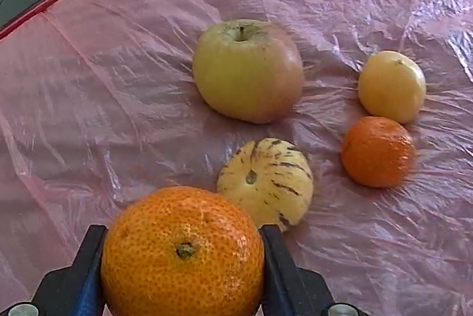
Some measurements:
1. Would swinging the camera left bring the red phone closer to the middle of the image?
yes
2. Should a centred tool travel away from or towards the right side of the frame to grab the red phone?
away from
3. For the pale yellow citrus to have a larger x coordinate than the striped yellow melon-like fruit at (267, 182), which way must the x-axis increase across the image: left or right?
right
4. Which way does the pale yellow citrus travel if it's shoved outward, away from the photo's middle, right or left?
right
5. A person facing the same way as the camera: which side of the small mandarin at (378, 150) is the striped yellow melon-like fruit at (267, 182) on for them, right or left?
left
6. Would a coin placed midway between the small mandarin at (378, 150) and the apple be on the right of the apple in the photo?
yes
